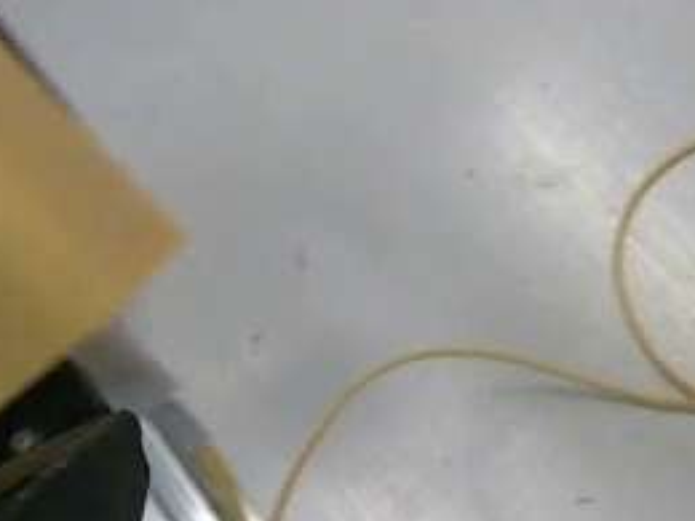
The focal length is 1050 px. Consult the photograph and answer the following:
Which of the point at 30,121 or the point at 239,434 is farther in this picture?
the point at 239,434

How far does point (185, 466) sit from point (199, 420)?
0.067 ft

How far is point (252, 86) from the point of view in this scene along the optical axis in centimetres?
51.2

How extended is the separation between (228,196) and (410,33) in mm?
113

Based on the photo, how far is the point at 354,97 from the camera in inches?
19.32

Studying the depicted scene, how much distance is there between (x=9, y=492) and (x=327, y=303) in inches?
13.84

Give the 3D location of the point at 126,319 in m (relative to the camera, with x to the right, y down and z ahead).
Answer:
(-0.100, 0.028, 0.499)

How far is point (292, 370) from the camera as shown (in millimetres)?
462

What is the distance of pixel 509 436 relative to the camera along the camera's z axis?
1.373 feet

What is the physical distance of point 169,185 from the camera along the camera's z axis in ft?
1.682

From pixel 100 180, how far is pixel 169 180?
1.191 ft

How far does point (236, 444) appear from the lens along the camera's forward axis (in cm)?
46.1

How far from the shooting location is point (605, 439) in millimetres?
404

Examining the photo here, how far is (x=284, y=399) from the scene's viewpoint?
18.08 inches

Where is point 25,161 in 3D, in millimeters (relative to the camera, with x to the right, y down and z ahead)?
(-43, -13, 147)

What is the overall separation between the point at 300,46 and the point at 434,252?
0.417 ft

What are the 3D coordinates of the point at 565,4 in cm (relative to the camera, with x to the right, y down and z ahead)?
(9.8, -11.4, 46.6)

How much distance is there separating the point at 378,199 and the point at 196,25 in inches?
5.49

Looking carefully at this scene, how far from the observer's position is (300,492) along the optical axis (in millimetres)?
444
